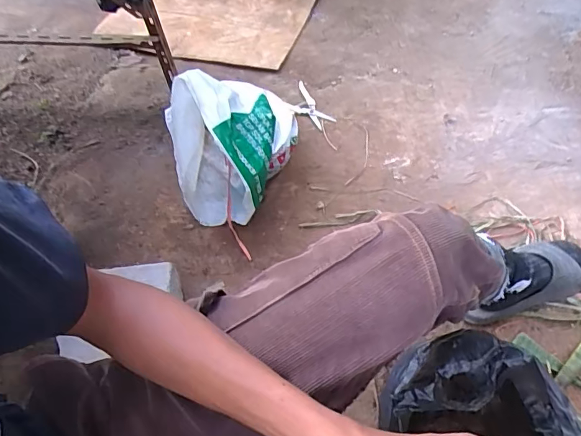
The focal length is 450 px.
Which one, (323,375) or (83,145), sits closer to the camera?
(323,375)

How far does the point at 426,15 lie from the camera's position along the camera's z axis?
1.37 meters

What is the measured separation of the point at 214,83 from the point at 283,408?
2.157 ft

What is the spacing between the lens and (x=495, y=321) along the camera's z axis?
0.78 meters

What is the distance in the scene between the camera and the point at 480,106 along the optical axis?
3.731ft

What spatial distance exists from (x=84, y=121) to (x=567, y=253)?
3.646 ft

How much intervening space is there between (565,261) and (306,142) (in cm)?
60.7

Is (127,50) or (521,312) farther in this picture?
(127,50)

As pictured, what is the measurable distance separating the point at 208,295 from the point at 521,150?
2.920 ft

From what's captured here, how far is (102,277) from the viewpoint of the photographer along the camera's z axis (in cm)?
41.5

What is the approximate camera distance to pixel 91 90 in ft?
3.98

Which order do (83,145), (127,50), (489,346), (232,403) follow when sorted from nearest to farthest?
1. (232,403)
2. (489,346)
3. (83,145)
4. (127,50)

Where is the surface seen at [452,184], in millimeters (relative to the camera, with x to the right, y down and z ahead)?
(362, -75, 994)

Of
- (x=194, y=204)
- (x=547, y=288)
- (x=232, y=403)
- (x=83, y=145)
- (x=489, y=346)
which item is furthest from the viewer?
(x=83, y=145)

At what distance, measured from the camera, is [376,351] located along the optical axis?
0.38 m

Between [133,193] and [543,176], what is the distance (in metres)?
0.92

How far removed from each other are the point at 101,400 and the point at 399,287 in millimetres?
318

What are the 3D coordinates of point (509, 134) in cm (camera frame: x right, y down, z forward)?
(53.1, -20.2, 107.3)

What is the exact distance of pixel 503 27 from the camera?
1331 millimetres

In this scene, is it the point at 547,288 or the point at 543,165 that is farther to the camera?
the point at 543,165

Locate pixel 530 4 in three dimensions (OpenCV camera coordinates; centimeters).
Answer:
(74.3, -65.8, 137.9)

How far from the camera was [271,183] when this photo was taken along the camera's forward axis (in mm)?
1014

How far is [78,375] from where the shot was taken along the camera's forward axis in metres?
0.48
